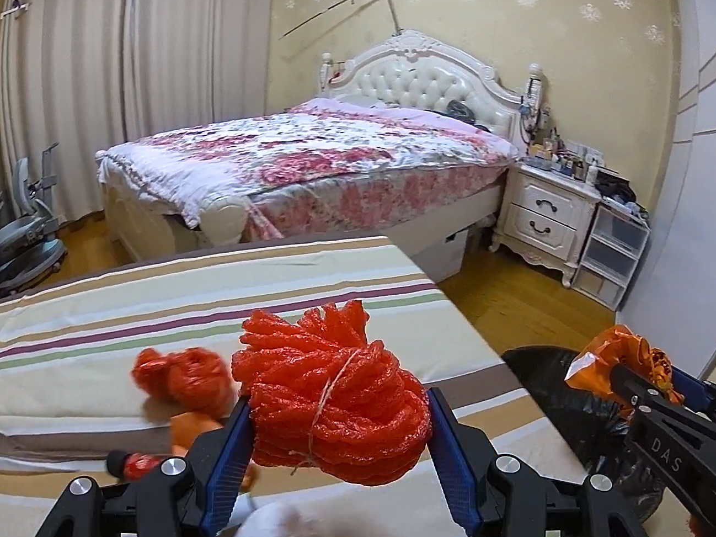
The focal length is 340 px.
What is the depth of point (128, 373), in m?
0.243
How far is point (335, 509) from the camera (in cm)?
17.2
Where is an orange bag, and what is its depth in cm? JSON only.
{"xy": [333, 401], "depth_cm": 9.7}
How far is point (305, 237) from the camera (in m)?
0.446
